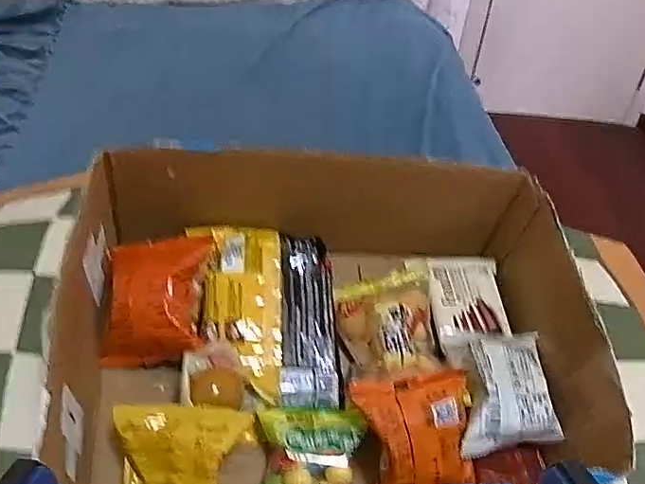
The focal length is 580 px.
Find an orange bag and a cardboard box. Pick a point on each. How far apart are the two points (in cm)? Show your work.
Orange bag: at (152, 298), depth ≈ 36.8 cm
Cardboard box: at (565, 294), depth ≈ 37.7 cm
Offset across the image ≈ 28.1 cm
Depth offset = 37.7 - 36.8 = 0.9 cm
Straight-line distance = √(offset across the image² + depth offset²) = √(28.1² + 0.9²) = 28.1 cm
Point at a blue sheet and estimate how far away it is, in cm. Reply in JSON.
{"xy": [252, 75], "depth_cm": 124.7}
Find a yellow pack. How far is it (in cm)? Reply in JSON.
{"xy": [176, 469], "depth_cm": 32.0}
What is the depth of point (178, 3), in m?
1.47
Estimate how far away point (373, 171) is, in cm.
40.9
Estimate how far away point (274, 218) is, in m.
0.44
